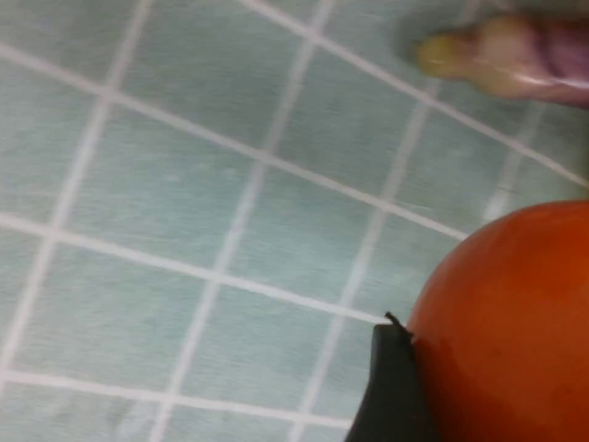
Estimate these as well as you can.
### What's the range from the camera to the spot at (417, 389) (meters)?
0.086 meters

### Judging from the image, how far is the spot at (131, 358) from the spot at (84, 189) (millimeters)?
52 millimeters

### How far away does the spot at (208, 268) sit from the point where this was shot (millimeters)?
172 millimeters

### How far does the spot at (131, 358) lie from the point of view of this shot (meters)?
0.167 meters

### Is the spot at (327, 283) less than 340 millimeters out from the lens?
yes

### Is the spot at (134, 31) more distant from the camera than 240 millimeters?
no

